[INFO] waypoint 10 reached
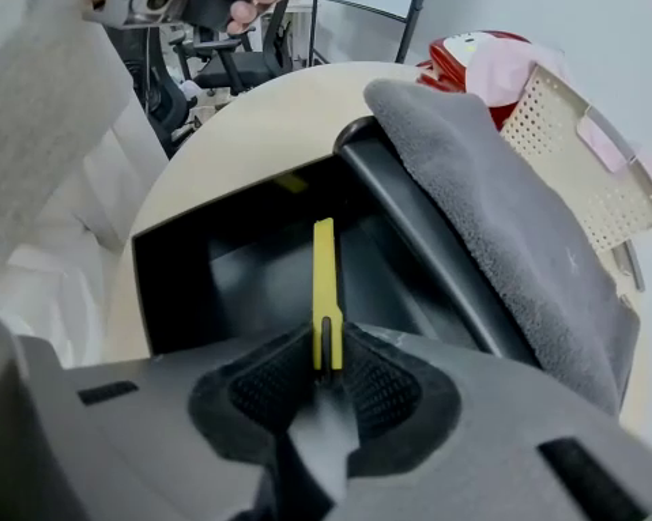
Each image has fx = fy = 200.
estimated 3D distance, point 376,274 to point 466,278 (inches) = 2.6
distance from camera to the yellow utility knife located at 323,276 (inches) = 5.1
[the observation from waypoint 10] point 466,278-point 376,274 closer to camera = point 466,278
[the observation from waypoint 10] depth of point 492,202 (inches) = 2.8
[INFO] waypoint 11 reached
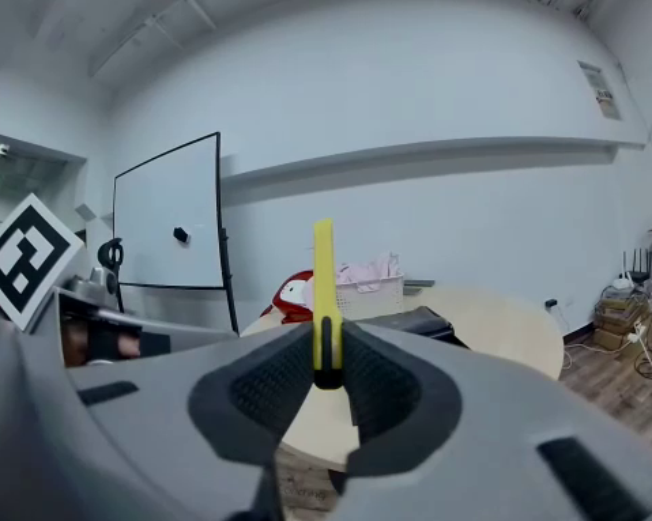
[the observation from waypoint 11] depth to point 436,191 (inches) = 41.5
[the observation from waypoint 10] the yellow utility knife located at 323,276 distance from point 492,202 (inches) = 3.9
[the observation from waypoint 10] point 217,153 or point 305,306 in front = point 305,306
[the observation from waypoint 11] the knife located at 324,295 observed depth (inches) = 4.9
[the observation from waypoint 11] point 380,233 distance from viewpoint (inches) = 45.2
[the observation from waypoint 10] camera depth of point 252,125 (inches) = 7.8
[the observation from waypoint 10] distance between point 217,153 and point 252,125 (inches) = 2.3
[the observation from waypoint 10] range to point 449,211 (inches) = 3.1
